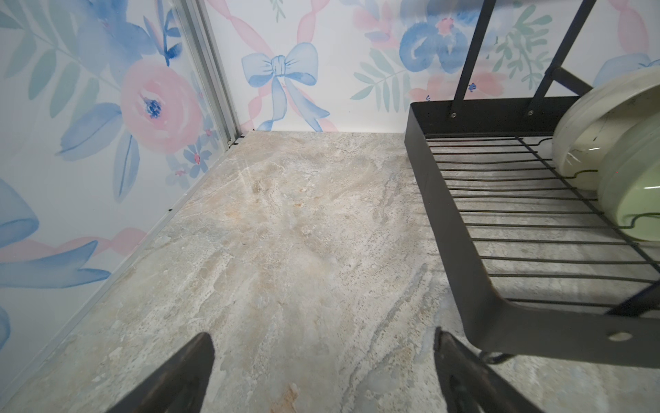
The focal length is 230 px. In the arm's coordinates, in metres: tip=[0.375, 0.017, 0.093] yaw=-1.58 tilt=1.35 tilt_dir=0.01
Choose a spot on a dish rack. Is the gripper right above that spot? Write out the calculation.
Dish rack: pixel (555, 283)
Spot straight below the gripper: (334, 400)
Error right in the picture ~ 0.184 m
Error up in the picture ~ 0.069 m
Picture right, in the arm's axes = (cos(yaw), sin(yaw)) = (cos(-1.58), sin(-1.58)) = (-0.009, -1.000)
Picture up, in the arm's axes = (-sin(yaw), cos(yaw)) = (1.000, -0.009)
Move = error right * picture right + error up * picture up = 0.184 * (-0.009, -1.000) + 0.069 * (1.000, -0.009) = (0.067, -0.185) m
Target = tip + move = (0.375, 0.017) + (0.067, -0.185) = (0.442, -0.168) m
Distance to move = sqrt(0.067**2 + (-0.185)**2) = 0.197 m
Lined up (within 0.02 m)? 0.197 >= 0.02, so no
